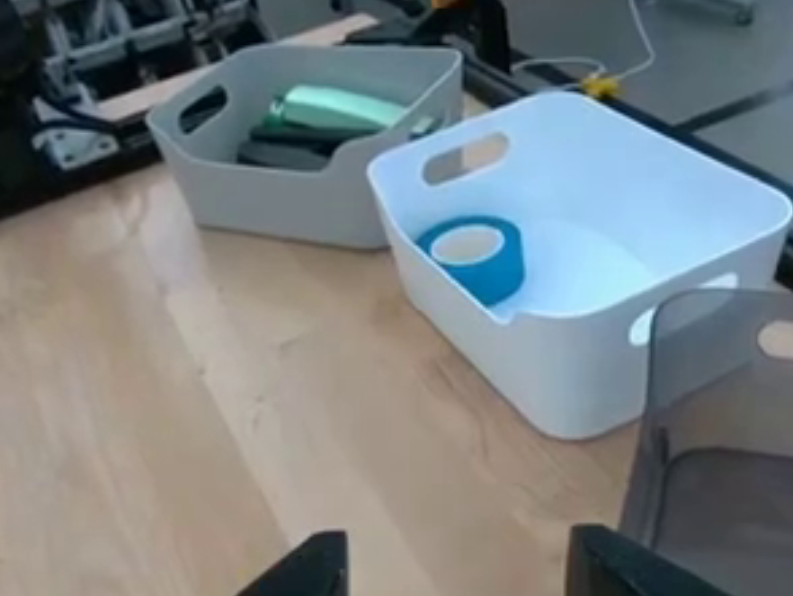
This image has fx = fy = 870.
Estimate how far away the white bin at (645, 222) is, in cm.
46.9
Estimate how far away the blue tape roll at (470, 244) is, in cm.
52.0
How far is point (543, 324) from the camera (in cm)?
36.6
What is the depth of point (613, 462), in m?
0.403
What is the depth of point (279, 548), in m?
0.400
